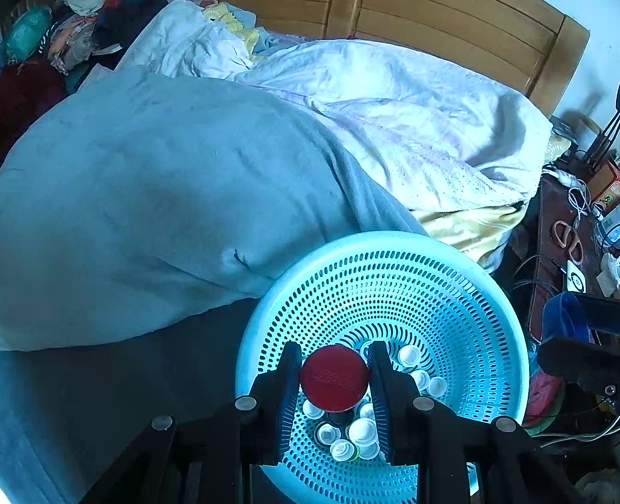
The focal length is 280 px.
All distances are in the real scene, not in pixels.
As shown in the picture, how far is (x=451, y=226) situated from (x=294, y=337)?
0.337m

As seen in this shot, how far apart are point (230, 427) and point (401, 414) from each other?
50 mm

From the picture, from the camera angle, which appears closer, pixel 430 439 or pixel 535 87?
pixel 430 439

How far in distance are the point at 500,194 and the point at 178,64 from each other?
36.31 inches

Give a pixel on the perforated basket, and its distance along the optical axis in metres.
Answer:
(490, 319), 0.325 metres

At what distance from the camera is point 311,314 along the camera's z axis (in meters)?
0.384

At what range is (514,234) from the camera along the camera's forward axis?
0.537 meters

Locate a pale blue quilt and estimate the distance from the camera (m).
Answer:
(157, 208), 0.394 m

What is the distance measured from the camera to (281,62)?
23.42 inches

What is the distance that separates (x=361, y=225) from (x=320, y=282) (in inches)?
4.25

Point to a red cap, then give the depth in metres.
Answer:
[334,377], 0.105 metres

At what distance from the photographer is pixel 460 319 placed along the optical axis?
1.231 ft

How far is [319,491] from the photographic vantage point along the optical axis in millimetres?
231

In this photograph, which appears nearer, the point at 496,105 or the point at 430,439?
the point at 430,439

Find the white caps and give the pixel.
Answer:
(358, 431)

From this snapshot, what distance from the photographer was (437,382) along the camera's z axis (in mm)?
359

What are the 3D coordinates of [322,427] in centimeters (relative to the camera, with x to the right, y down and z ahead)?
(1.3, 23.5, 32.5)

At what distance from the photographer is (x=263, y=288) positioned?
389 millimetres

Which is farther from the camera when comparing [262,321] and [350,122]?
[350,122]

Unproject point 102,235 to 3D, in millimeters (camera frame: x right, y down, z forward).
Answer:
(-371, -40, 402)

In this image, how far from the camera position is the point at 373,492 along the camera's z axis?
250 millimetres
